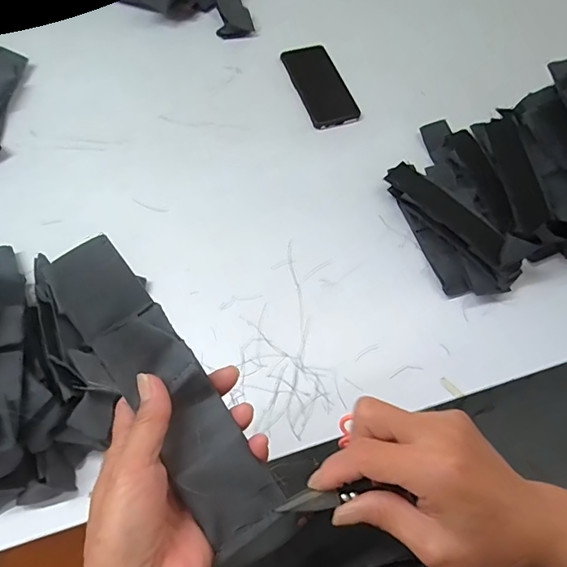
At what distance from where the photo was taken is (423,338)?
54.9 cm

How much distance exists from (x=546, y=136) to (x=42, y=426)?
693 mm

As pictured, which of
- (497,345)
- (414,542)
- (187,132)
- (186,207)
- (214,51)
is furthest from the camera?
(214,51)

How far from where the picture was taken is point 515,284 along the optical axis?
1.888ft

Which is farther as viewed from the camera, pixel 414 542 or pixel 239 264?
pixel 239 264

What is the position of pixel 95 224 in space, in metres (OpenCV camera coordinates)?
(-0.246, -0.077, 0.590)

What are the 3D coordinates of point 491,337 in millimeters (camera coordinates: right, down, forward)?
(256, 66, 557)

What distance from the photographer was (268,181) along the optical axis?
66.0 cm

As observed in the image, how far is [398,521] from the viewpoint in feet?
0.759

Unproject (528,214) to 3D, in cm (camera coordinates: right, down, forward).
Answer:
(32.7, -9.3, 60.4)

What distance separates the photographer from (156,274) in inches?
22.22

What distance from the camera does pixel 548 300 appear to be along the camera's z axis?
57.8cm

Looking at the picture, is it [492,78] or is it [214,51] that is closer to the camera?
[492,78]

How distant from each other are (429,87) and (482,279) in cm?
37.2

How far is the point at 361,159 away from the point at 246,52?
300 mm

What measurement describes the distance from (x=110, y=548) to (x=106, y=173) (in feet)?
1.767

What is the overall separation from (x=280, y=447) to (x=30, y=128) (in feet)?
1.886

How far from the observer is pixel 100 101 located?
0.704 m

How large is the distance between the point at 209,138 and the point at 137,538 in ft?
1.945

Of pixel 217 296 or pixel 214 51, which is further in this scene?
pixel 214 51

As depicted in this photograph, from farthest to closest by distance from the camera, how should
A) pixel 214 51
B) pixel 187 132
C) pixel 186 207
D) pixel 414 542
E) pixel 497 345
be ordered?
1. pixel 214 51
2. pixel 187 132
3. pixel 186 207
4. pixel 497 345
5. pixel 414 542

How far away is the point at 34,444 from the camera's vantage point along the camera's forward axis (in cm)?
41.7

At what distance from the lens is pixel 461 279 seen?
0.573m
